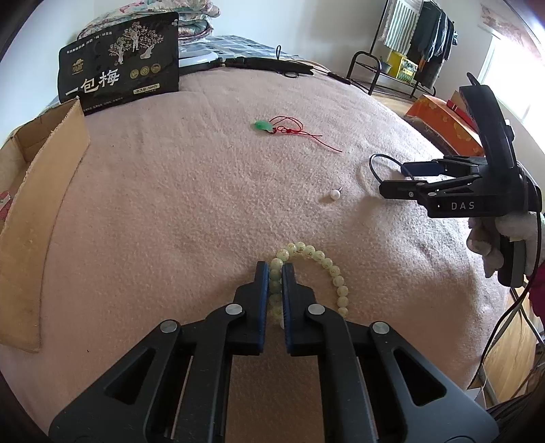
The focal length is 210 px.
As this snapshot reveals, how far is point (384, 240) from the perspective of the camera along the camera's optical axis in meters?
0.16

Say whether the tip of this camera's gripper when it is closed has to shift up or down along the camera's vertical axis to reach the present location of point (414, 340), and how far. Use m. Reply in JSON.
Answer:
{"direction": "down", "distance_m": 0.060}

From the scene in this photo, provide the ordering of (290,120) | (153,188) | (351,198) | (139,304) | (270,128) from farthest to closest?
(290,120), (270,128), (351,198), (153,188), (139,304)

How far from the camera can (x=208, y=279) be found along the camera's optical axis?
0.12m

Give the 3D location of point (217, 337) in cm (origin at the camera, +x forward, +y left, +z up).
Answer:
(6.3, 2.0, -4.3)

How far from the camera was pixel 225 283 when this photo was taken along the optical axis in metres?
0.12

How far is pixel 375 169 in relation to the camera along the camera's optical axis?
0.22 m

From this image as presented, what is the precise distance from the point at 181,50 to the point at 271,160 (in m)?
0.85

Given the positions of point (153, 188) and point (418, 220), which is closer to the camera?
point (153, 188)

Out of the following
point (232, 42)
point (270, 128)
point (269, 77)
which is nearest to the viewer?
point (270, 128)

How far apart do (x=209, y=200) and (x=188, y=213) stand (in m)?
0.02

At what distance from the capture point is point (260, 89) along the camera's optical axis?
31.8 centimetres

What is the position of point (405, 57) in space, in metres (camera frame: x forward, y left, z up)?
(1.377, -1.361, 1.629)

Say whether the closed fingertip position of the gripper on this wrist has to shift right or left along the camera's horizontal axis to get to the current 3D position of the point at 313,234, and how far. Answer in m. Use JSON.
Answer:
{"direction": "right", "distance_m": 0.030}

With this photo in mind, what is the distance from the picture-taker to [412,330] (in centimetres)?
11.5

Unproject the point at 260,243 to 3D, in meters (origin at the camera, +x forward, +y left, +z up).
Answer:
(0.142, 0.009, -0.020)

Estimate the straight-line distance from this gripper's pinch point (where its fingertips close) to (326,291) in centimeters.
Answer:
3.8

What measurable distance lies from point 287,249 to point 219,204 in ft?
0.20

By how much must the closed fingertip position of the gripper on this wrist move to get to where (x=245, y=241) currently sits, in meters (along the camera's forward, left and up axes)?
(0.011, 0.019, 0.017)

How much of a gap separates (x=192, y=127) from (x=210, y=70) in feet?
0.91

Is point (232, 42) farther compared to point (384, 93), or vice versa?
point (384, 93)

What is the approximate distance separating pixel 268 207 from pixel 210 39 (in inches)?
53.70

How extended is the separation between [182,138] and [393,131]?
34.1 centimetres

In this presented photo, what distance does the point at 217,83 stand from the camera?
0.32m

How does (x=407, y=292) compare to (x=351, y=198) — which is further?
(x=351, y=198)

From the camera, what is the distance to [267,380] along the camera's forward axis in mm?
90

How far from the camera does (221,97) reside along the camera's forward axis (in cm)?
27.8
